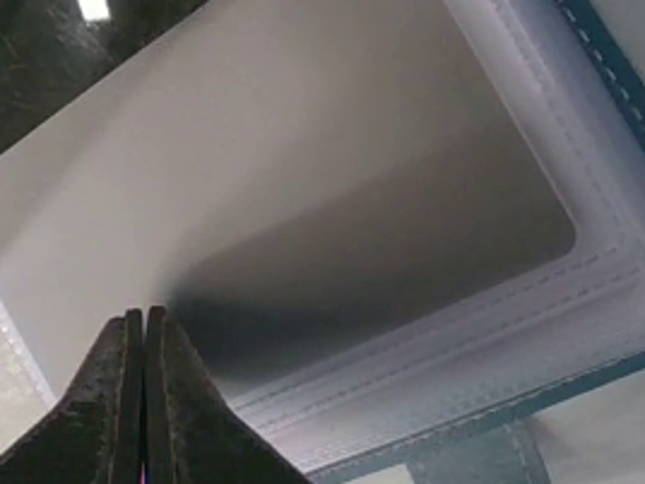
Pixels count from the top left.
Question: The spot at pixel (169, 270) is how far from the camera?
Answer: roughly 146 mm

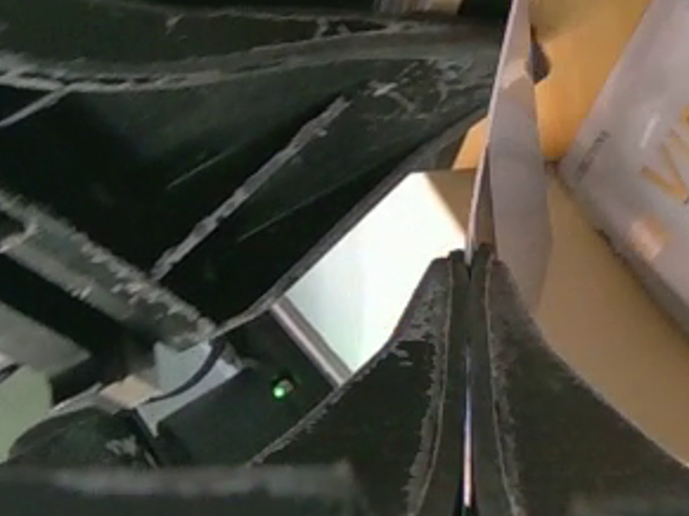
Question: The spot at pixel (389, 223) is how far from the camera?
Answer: roughly 361 mm

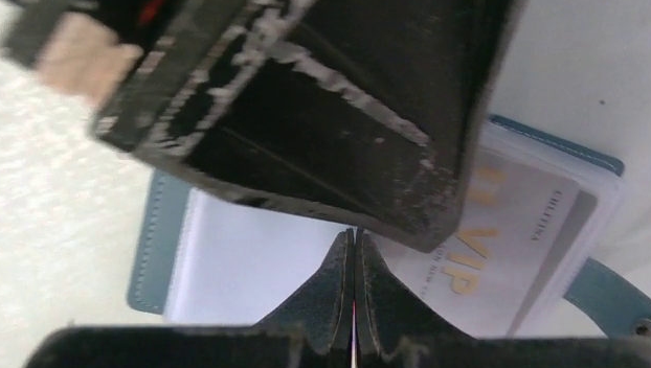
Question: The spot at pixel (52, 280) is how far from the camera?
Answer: roughly 162 mm

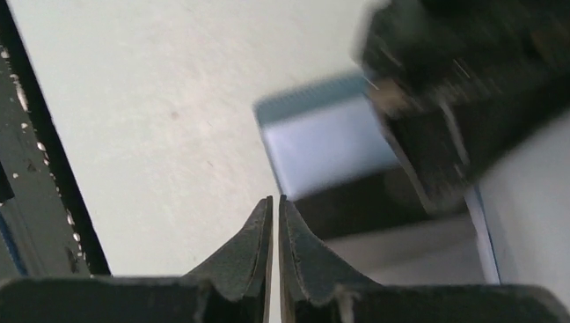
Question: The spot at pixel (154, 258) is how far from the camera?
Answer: roughly 255 mm

